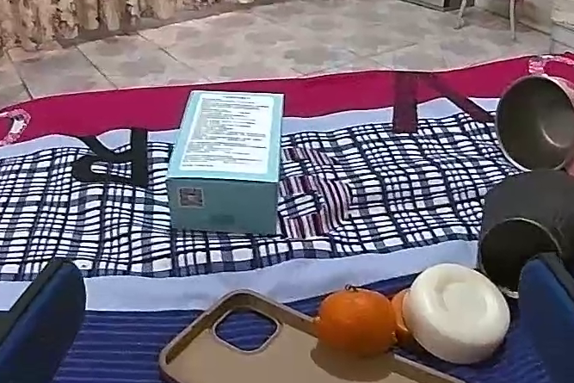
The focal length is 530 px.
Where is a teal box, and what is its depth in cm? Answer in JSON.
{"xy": [224, 161], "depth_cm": 33.3}
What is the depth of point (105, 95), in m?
0.492
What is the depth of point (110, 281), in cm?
28.7
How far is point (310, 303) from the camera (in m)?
0.289
